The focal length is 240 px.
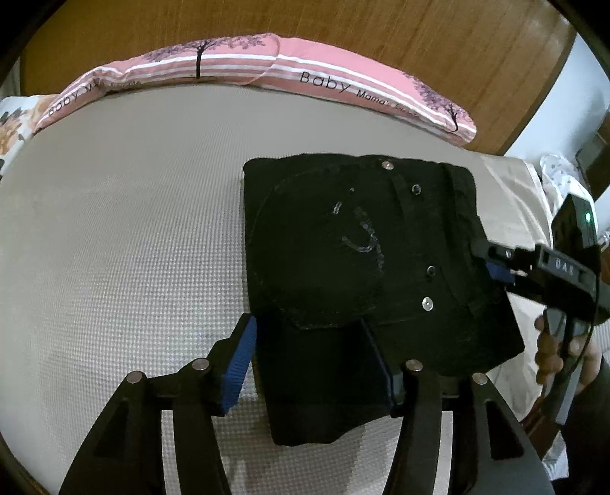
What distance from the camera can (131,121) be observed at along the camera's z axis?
0.233 meters

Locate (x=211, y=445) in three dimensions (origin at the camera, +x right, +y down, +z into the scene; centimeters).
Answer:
(-2.4, 4.8, 4.2)

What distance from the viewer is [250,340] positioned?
0.105 meters

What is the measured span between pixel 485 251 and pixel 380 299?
0.377 ft

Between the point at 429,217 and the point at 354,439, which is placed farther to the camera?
the point at 429,217

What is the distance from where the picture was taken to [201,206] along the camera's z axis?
0.621 feet

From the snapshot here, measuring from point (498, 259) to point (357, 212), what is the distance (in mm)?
133

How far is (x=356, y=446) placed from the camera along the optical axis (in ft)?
0.400

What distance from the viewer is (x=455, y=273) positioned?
16.1 centimetres

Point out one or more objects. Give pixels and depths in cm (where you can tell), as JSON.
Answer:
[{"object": "pink striped pillow", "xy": [328, 82], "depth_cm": 34.8}, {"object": "wooden headboard", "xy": [343, 34]}, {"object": "folded black pants", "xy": [362, 267], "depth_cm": 14.5}, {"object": "pale textured bed", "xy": [126, 243], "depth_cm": 15.3}]

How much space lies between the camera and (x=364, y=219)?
0.513ft

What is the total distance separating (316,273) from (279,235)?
0.110 ft

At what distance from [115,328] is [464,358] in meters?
0.257

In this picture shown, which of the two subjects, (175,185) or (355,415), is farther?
(175,185)

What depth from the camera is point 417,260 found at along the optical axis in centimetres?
15.6

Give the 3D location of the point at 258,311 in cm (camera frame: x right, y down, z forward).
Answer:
(-2.7, 3.1, 13.0)

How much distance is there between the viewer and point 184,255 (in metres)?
0.163

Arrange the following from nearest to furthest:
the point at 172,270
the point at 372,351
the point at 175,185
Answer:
the point at 372,351, the point at 172,270, the point at 175,185
